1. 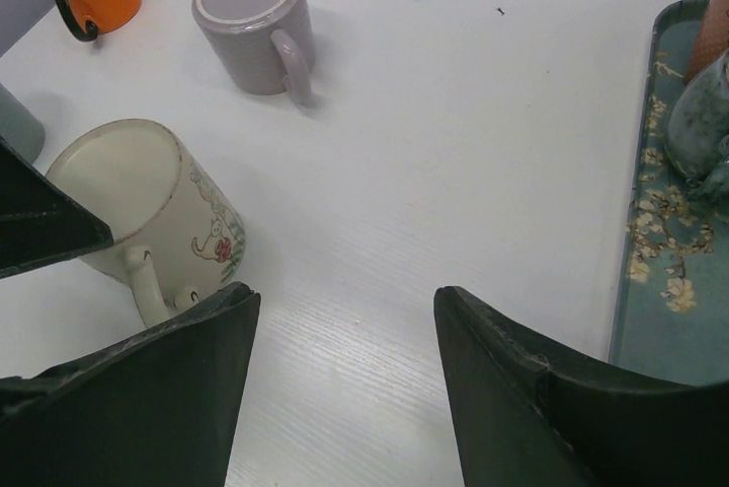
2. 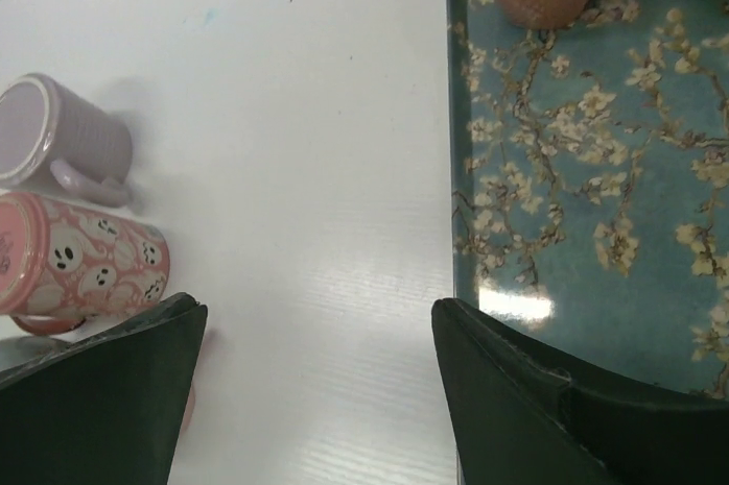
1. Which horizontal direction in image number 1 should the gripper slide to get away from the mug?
right
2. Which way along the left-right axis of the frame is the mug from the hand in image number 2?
left
